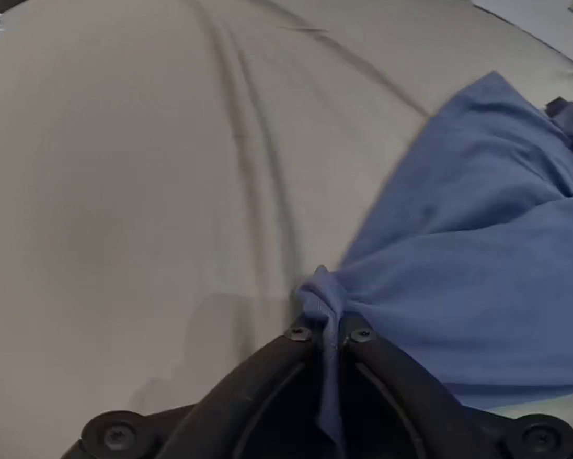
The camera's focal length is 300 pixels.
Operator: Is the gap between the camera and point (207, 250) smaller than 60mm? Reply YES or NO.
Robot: NO
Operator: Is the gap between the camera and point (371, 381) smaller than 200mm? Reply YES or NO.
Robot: YES
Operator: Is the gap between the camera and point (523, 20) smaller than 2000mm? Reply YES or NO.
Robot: YES
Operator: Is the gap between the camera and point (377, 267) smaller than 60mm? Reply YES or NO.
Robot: NO
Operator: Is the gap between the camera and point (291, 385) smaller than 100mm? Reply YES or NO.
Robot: YES
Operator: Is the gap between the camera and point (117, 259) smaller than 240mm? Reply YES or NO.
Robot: YES
